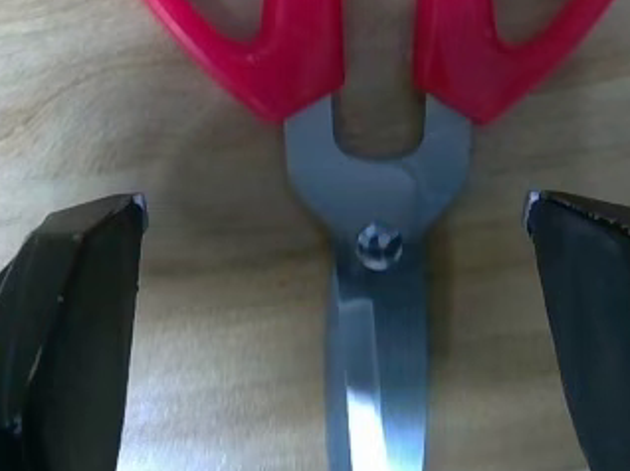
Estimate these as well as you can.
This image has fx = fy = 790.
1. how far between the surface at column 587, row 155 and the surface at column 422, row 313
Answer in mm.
35 mm
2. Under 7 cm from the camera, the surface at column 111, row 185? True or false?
false
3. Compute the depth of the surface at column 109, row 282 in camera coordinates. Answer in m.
0.098 m
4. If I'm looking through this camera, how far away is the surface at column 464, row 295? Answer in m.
0.117 m
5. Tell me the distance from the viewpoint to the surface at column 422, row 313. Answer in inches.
4.5 in
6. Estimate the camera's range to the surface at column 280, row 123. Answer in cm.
11.2 cm
